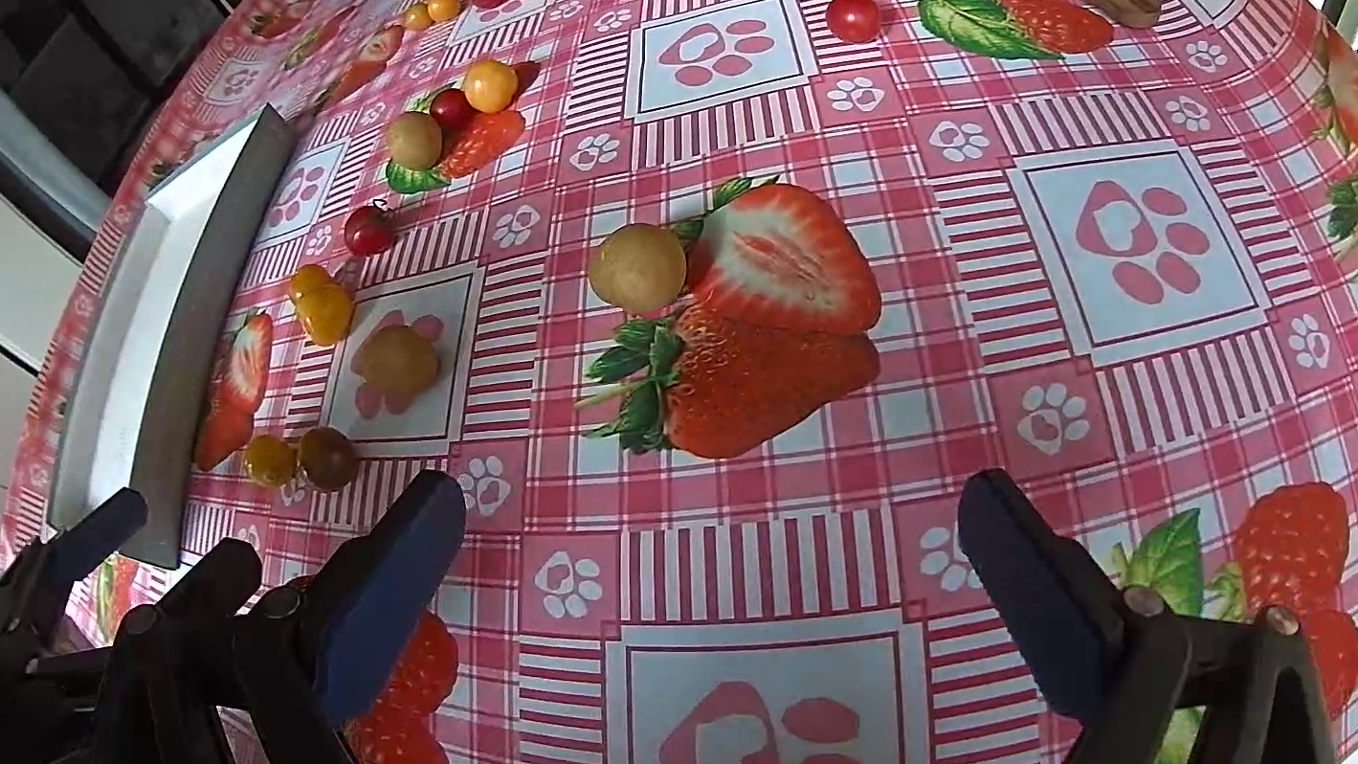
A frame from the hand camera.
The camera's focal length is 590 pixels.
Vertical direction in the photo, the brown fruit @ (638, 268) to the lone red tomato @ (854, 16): up.
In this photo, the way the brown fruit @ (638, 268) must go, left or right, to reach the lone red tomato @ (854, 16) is right.
